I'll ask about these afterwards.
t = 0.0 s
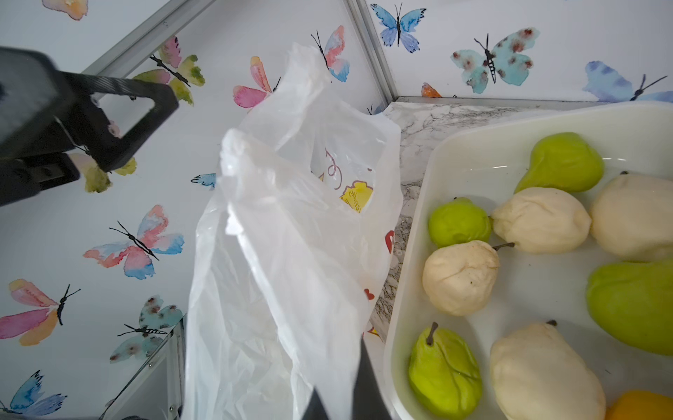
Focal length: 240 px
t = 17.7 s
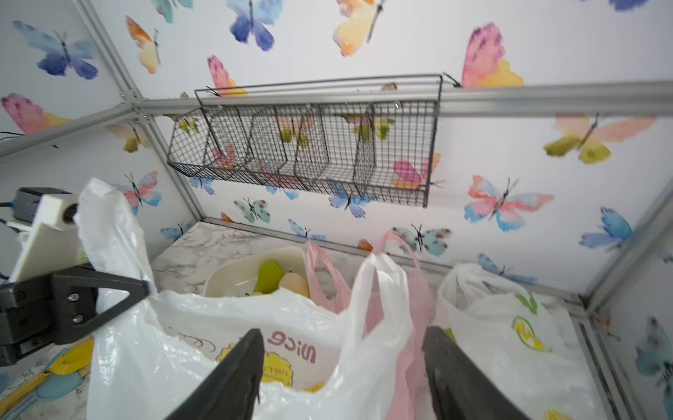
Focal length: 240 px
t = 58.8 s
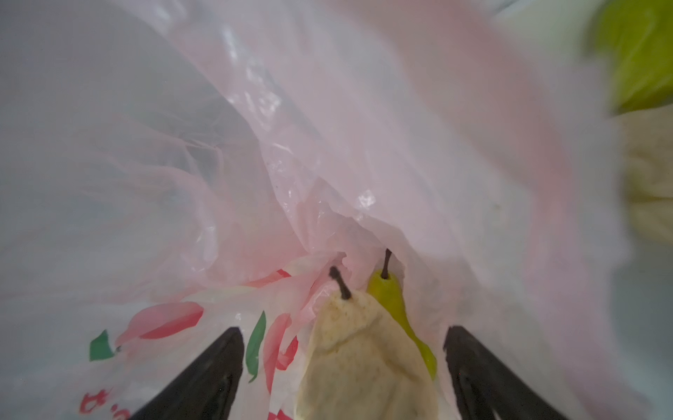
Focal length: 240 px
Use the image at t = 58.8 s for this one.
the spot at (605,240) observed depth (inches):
6.3
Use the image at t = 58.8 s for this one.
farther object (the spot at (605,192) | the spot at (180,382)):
spot at (605,192)
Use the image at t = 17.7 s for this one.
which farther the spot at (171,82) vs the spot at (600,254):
spot at (171,82)
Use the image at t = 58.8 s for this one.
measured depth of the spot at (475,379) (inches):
3.0
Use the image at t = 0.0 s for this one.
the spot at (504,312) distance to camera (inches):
10.4
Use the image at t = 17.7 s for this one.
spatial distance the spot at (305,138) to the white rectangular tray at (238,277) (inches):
15.1
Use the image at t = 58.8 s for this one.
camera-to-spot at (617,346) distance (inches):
5.6
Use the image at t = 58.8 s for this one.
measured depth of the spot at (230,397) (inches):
3.4
